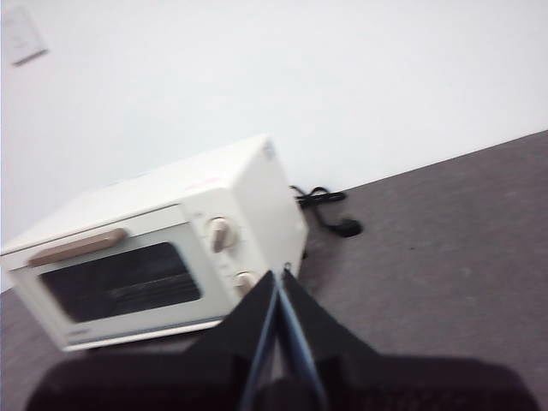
[request] Is it the spot at (x=202, y=148) or the spot at (x=144, y=264) that's closer to the camera?
[reply] spot at (x=144, y=264)
[request] How far off is the spot at (x=35, y=119) from the spot at (x=144, y=264) (cm)? Roughly is fine. Just the number.
[reply] 56
[request] Estimate the camera's range to the spot at (x=503, y=53). Report lengths in cm. Roughly is fine. Just the number.
[reply] 68
[request] Does the spot at (x=327, y=44) sit beyond the 150cm mark from the camera?
[reply] No
